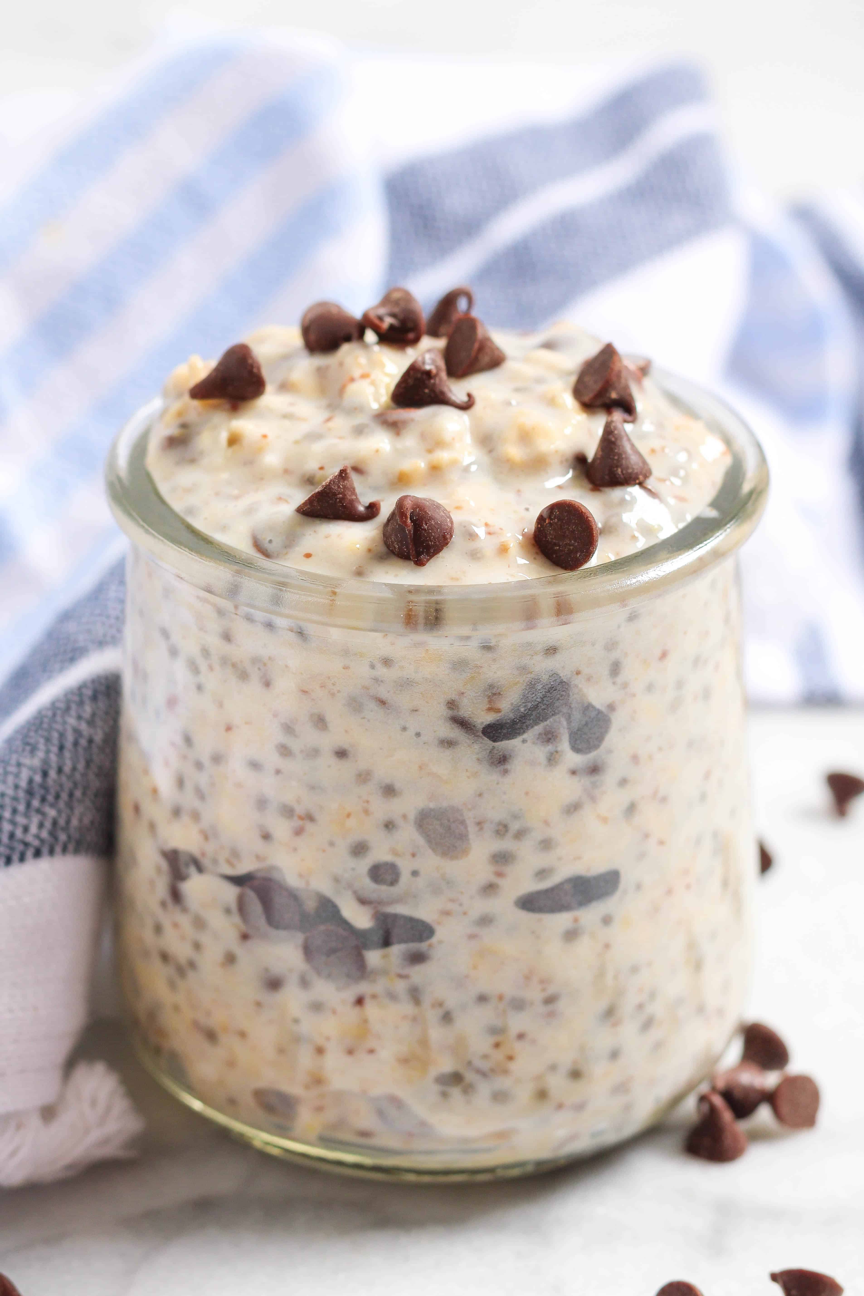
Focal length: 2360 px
[request] Compute the depth of the clear glass jar at (432,840) in camera coordinates. Use inches.
[reply] 10.5 in
[request] Compute the depth of the jar rim in camera coordinates. Use inches.
[reply] 10.1 in
[request] Compute the depth of the point at (358,934) in camera coordinates. Use inches.
[reply] 10.8 in
